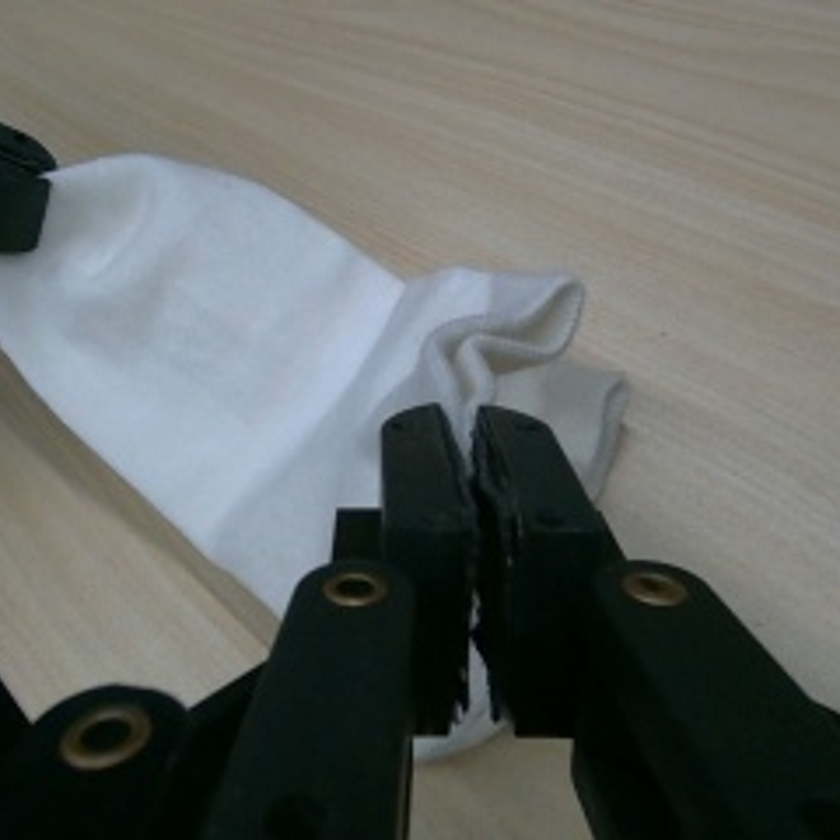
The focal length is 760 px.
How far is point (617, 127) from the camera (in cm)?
21.9
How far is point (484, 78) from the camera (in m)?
0.24
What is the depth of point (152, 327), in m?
0.18
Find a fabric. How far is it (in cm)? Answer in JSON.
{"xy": [208, 334], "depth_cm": 18.4}
